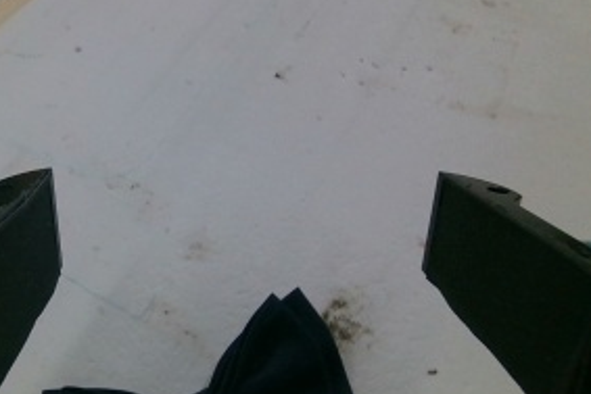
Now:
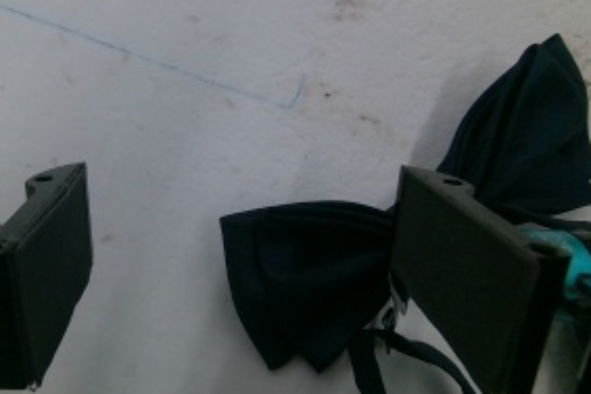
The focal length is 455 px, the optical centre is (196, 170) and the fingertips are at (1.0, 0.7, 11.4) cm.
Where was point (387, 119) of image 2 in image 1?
[202, 336]
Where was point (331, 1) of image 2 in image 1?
[186, 245]
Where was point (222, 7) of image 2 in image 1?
[116, 242]
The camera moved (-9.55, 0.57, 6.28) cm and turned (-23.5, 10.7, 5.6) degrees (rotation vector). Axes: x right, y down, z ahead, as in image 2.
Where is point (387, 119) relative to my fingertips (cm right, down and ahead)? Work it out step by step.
In image 1: (202, 336)
Lens distortion: small
With the camera's turn undone = (202, 336) rotated by (23.5, -10.7, -5.6) degrees = (124, 146)
Parallax in x = 124 - 387 = -263 px
Pixels from centre = 124 - 196 = -72 px
Depth = (focal length · move right - pixels from centre · move ahead) / parallax = (455 · (-9.55) - (-72) · 6.28) / (-263) = (-4345.25 - (-452.16)) / (-263) = -3893.09 / (-263) = 14.8 cm
Right of the camera = (x - centre x) · depth / focal length = (387 - 196) · 14.8 / 455 = 6.2 cm
Down from the camera = (y - centre y) · depth / focal length = (119 - 170) · 14.8 / 455 = -1.7 cm
From the fingertips = (right, down, depth) - fingertips = (6.2, -1.7, 14.8) - (1.0, 0.7, 11.4) = (5.2, -2.4, 3.4) cm
Between the fingers? no
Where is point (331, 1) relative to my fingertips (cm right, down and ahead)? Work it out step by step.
In image 1: (186, 245)
Lens distortion: small
With the camera's turn undone = (186, 245) rotated by (23.5, -10.7, -5.6) degrees = (96, 60)
Parallax in x = 96 - 331 = -235 px
Pixels from centre = 96 - 196 = -100 px
Depth = (focal length · move right - pixels from centre · move ahead) / parallax = (455 · (-9.55) - (-100) · 6.28) / (-235) = (-4345.25 - (-628)) / (-235) = -3717.25 / (-235) = 15.8 cm
Right of the camera = (x - centre x) · depth / focal length = (331 - 196) · 15.8 / 455 = 4.7 cm
Down from the camera = (y - centre y) · depth / focal length = (1 - 170) · 15.8 / 455 = -5.9 cm
From the fingertips = (right, down, depth) - fingertips = (4.7, -5.9, 15.8) - (1.0, 0.7, 11.4) = (3.7, -6.6, 4.4) cm
Between the fingers? no
